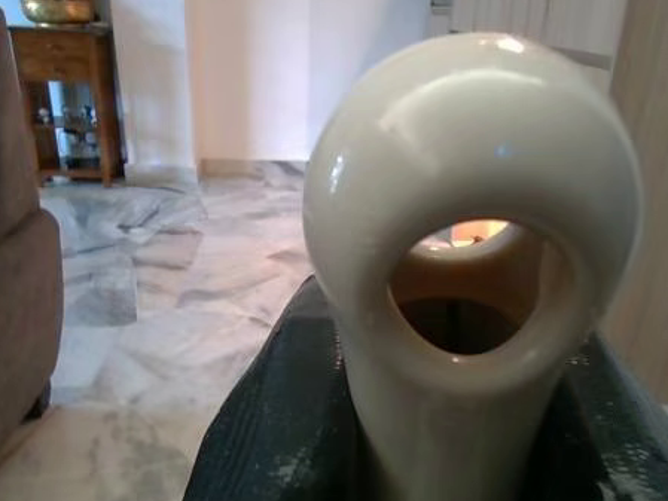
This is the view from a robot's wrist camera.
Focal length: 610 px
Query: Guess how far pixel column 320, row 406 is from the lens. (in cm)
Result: Roughly 6.5 centimeters
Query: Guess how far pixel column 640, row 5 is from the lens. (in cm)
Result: Roughly 101.0 centimeters
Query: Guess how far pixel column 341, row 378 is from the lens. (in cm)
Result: Roughly 6.7 centimeters
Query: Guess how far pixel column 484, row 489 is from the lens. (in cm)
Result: Roughly 6.4 centimeters
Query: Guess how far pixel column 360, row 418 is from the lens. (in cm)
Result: Roughly 6.4 centimeters
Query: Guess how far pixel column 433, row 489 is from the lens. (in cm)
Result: Roughly 6.4 centimeters
